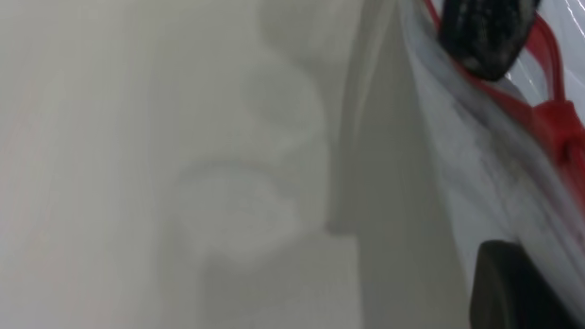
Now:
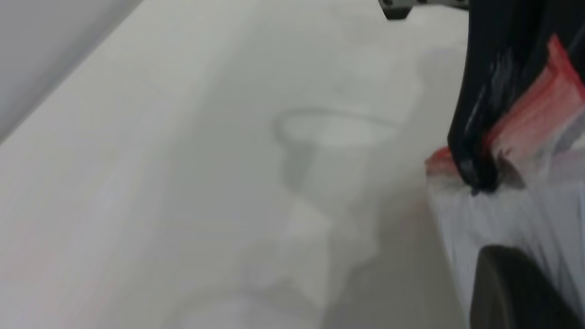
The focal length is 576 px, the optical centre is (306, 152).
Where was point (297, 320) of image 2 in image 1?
[268, 100]
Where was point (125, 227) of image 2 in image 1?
[54, 23]
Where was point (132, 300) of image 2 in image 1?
[77, 101]
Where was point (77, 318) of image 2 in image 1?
[17, 126]
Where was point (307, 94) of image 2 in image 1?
out of view
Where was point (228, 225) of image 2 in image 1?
[176, 8]
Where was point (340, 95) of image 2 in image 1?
out of view
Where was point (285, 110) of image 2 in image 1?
out of view
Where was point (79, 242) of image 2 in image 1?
[4, 46]
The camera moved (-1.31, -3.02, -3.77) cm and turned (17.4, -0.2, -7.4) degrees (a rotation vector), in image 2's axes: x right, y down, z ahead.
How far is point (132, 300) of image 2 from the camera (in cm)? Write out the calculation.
In image 1: (77, 101)
Lens distortion: small
With the camera's turn undone = (77, 101) rotated by (-17.4, 0.2, 7.4) degrees = (74, 248)
Shift in x = 74 − 132 = -58 px
Pixels from centre = 74 − 306 = -232 px
Depth = (focal length × move right − pixels from centre × move ahead) / shift = (576 × (-1.31) − (-232) × (-3.77)) / (-58) = (-754.56 − 874.64) / (-58) = -1629.2 / (-58) = 28.1 cm
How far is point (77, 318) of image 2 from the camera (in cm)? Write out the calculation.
In image 1: (17, 126)
Lens distortion: small
With the camera's turn undone = (17, 126) rotated by (-17.4, 0.2, 7.4) degrees = (7, 265)
Shift in x = 7 − 77 = -70 px
Pixels from centre = 7 − 306 = -299 px
Depth = (focal length × move right − pixels from centre × move ahead) / shift = (576 × (-1.31) − (-299) × (-3.77)) / (-70) = (-754.56 − 1127.23) / (-70) = -1881.79 / (-70) = 26.9 cm
